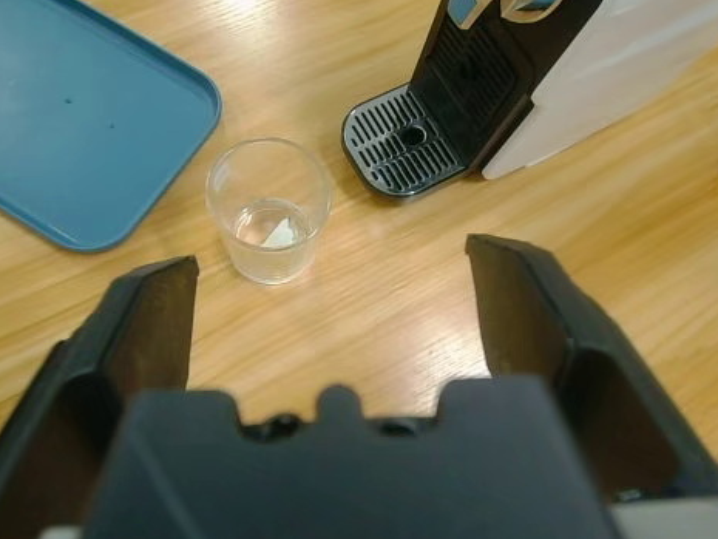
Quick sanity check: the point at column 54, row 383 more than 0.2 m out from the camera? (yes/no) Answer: no
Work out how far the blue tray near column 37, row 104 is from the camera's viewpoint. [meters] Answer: 0.337 m
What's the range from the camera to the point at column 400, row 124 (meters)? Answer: 0.364 m
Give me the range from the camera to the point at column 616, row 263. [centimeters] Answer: 38.5 cm
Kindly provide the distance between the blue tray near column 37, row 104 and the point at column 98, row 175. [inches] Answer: 3.0 in
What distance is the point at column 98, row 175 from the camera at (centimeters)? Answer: 32.9 cm
